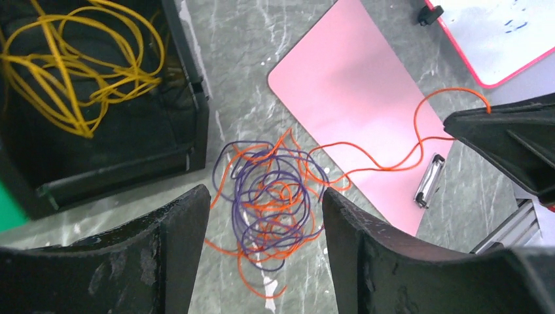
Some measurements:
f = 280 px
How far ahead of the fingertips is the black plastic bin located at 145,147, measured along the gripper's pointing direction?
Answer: 3.1 inches along the approach axis.
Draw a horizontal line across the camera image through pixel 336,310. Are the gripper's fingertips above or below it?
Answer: In the camera image, the gripper's fingertips are above pixel 336,310.
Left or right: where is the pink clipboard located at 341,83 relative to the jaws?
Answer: Right!
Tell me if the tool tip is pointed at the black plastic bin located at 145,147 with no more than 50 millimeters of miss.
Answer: Nope.
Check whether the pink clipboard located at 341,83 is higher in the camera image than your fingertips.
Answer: Yep.
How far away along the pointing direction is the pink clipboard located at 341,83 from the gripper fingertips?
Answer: 9.1 inches or so.
